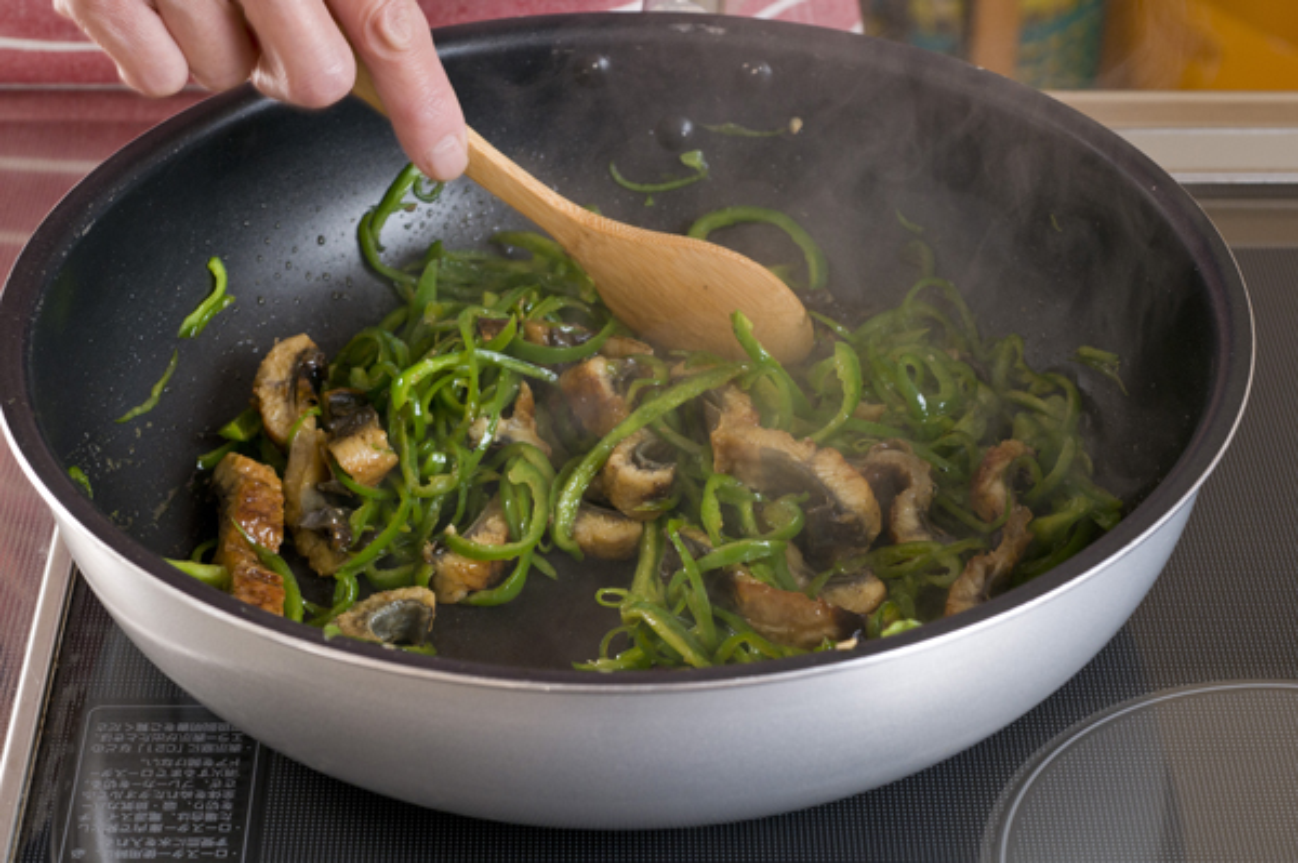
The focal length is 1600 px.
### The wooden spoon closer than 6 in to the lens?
No.

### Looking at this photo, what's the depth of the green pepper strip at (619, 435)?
Maybe 14.8 in.

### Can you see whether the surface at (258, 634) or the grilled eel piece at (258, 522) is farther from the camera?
Probably the grilled eel piece at (258, 522).

